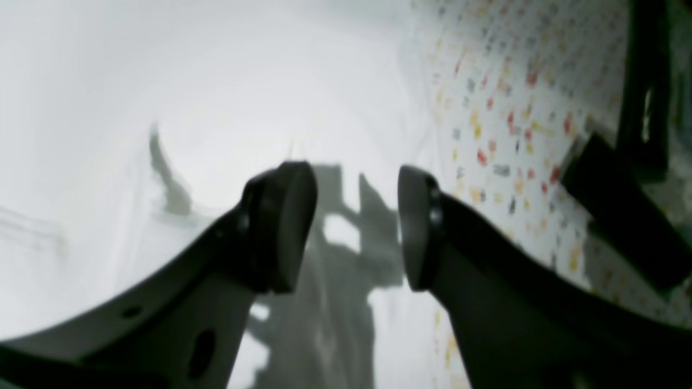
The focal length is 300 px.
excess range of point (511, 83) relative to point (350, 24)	5 cm.
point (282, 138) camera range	24 cm.
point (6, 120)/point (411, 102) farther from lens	Point (411, 102).
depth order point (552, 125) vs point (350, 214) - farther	Point (552, 125).
